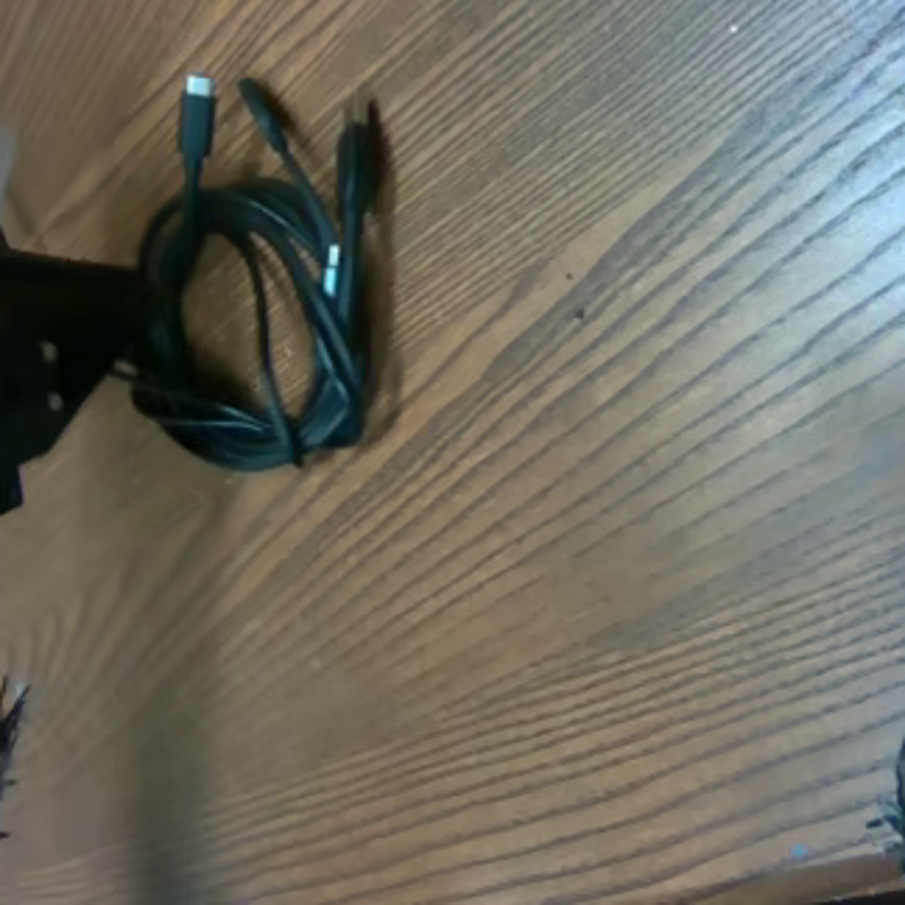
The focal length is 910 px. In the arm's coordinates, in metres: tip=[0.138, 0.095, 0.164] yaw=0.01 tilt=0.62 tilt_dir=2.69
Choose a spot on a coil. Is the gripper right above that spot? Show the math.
Coil: at (249, 448)
Going straight down, the gripper lands at: (827, 439)
Error right in the picture ≈ -0.213 m
Error up in the picture ≈ -0.028 m
Picture right, in the arm's axes = (cos(yaw), sin(yaw)) = (cos(0.01), sin(0.01)) = (1.000, 0.010)
Picture up, in the arm's axes = (-sin(yaw), cos(yaw)) = (-0.010, 1.000)
Move = error right × picture right + error up × picture up = -0.213 × (1.000, 0.010) + (-0.028) × (-0.010, 1.000) = (-0.213, -0.030) m
Target = tip + move = (0.138, 0.095) + (-0.213, -0.030) = (-0.075, 0.065) m
Length of the move = √((-0.213)² + (-0.030)²) = 0.215 m
Lined up (within 0.02 m)? 0.215 ≥ 0.02, so no
